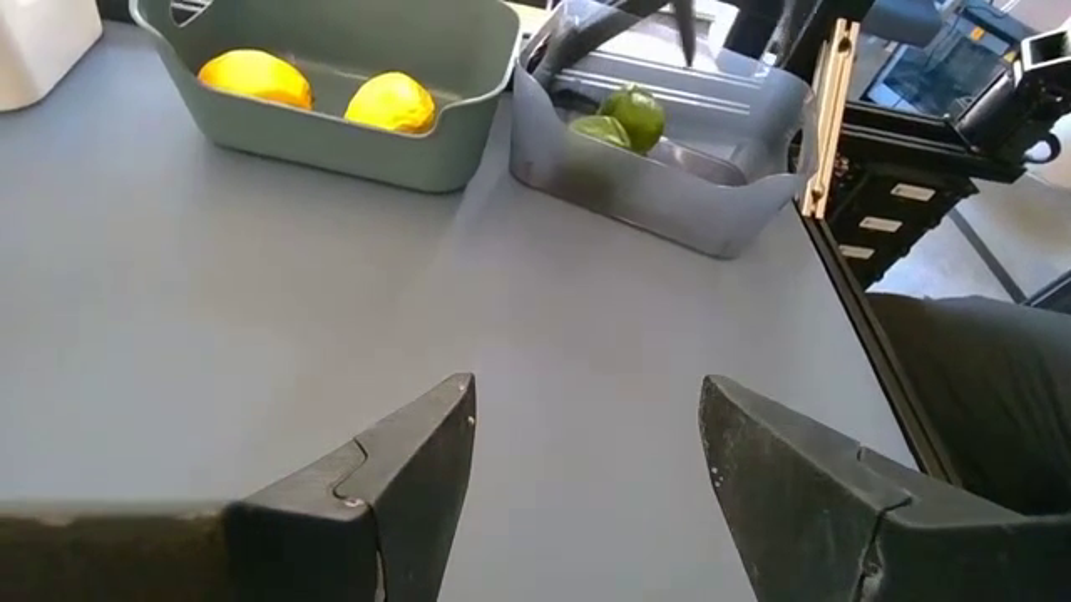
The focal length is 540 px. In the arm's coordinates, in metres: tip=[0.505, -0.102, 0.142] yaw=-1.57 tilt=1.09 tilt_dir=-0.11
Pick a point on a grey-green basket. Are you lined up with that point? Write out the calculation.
Grey-green basket: pixel (444, 40)
Going straight down, the gripper lands at: (493, 589)
Gap right in the picture ≈ -0.065 m
Gap up in the picture ≈ 0.345 m
Picture right, in the arm's axes = (cos(yaw), sin(yaw)) = (cos(-1.57), sin(-1.57)) = (0.001, -1.000)
Picture up, in the arm's axes = (-sin(yaw), cos(yaw)) = (1.000, 0.001)
Move = gap right · picture right + gap up · picture up = -0.065 · (0.001, -1.000) + 0.345 · (1.000, 0.001) = (0.345, 0.065) m
Target = tip + move = (0.505, -0.102) + (0.345, 0.065) = (0.850, -0.037) m
Distance to move = √(0.345² + 0.065²) = 0.351 m
Lined up (within 0.02 m)? 0.351 ≥ 0.02, so no
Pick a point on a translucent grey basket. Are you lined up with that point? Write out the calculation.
Translucent grey basket: pixel (705, 191)
Going straight down, the gripper lands at: (493, 589)
Gap right in the picture ≈ 0.114 m
Gap up in the picture ≈ 0.222 m
Picture right, in the arm's axes = (cos(yaw), sin(yaw)) = (cos(-1.57), sin(-1.57)) = (0.001, -1.000)
Picture up, in the arm's axes = (-sin(yaw), cos(yaw)) = (1.000, 0.001)
Move = gap right · picture right + gap up · picture up = 0.114 · (0.001, -1.000) + 0.222 · (1.000, 0.001) = (0.222, -0.114) m
Target = tip + move = (0.505, -0.102) + (0.222, -0.114) = (0.727, -0.216) m
Distance to move = √(0.222² + (-0.114)²) = 0.250 m
Lined up (within 0.02 m)? 0.250 ≥ 0.02, so no
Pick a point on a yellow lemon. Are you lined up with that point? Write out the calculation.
Yellow lemon: pixel (255, 74)
Going straight down, the gripper lands at: (493, 589)
Gap right in the picture ≈ -0.165 m
Gap up in the picture ≈ 0.256 m
Picture right, in the arm's axes = (cos(yaw), sin(yaw)) = (cos(-1.57), sin(-1.57)) = (0.001, -1.000)
Picture up, in the arm's axes = (-sin(yaw), cos(yaw)) = (1.000, 0.001)
Move = gap right · picture right + gap up · picture up = -0.165 · (0.001, -1.000) + 0.256 · (1.000, 0.001) = (0.256, 0.165) m
Target = tip + move = (0.505, -0.102) + (0.256, 0.165) = (0.761, 0.063) m
Distance to move = √(0.256² + 0.165²) = 0.305 m
Lined up (within 0.02 m)? 0.305 ≥ 0.02, so no
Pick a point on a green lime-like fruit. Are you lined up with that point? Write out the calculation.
Green lime-like fruit: pixel (630, 106)
Going straight down, the gripper lands at: (493, 589)
Gap right in the picture ≈ 0.074 m
Gap up in the picture ≈ 0.310 m
Picture right, in the arm's axes = (cos(yaw), sin(yaw)) = (cos(-1.57), sin(-1.57)) = (0.001, -1.000)
Picture up, in the arm's axes = (-sin(yaw), cos(yaw)) = (1.000, 0.001)
Move = gap right · picture right + gap up · picture up = 0.074 · (0.001, -1.000) + 0.310 · (1.000, 0.001) = (0.310, -0.074) m
Target = tip + move = (0.505, -0.102) + (0.310, -0.074) = (0.815, -0.176) m
Distance to move = √(0.310² + (-0.074)²) = 0.319 m
Lined up (within 0.02 m)? 0.319 ≥ 0.02, so no
